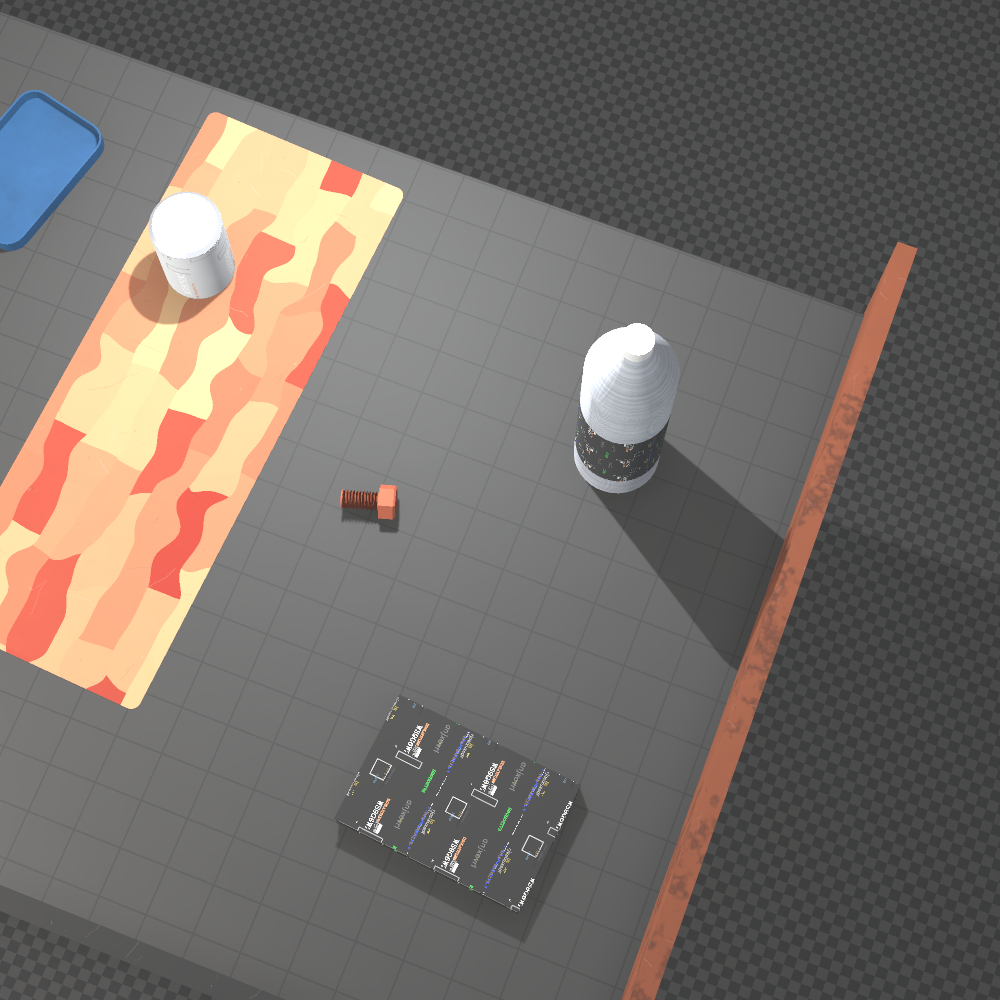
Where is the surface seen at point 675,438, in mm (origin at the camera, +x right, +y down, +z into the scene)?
(181, -63, 1986)

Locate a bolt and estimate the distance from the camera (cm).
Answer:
(373, 501), 194.2 cm

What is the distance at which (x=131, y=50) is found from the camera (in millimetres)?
3081

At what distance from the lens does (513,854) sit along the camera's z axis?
183.8 centimetres

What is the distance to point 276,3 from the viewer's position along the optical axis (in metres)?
3.11

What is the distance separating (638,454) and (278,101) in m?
1.42

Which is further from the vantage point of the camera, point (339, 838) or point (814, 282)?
point (814, 282)

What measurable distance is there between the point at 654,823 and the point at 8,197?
948 millimetres

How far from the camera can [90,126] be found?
207.7 centimetres

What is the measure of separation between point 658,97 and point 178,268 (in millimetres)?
1310

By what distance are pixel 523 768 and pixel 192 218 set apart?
640 millimetres

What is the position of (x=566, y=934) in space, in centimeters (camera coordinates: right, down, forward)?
(6.3, 41.4, 183.8)

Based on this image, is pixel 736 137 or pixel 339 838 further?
pixel 736 137

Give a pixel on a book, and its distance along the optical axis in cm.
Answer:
(458,803), 185.3 cm

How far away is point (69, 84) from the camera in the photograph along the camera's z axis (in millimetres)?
2104

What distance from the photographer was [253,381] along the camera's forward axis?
6.570 ft

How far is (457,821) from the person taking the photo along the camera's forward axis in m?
1.85

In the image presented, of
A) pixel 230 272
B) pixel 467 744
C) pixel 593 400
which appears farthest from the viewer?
pixel 230 272

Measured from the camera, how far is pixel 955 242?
9.795 ft
